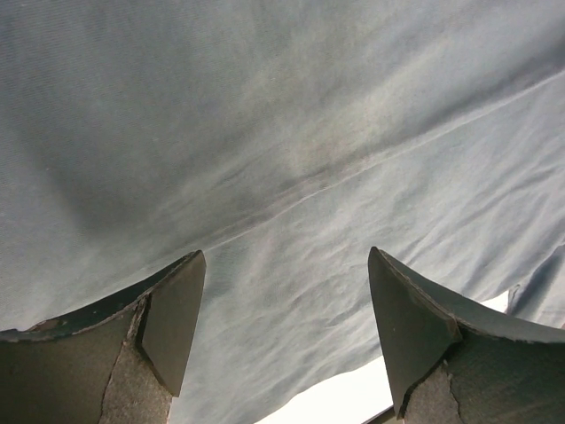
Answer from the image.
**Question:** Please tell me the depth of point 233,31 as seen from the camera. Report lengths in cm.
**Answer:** 13.0 centimetres.

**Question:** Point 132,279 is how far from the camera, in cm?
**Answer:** 17.2 centimetres.

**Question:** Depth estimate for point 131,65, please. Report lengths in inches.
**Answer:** 4.9 inches.

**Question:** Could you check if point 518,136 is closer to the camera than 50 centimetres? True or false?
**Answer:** True.

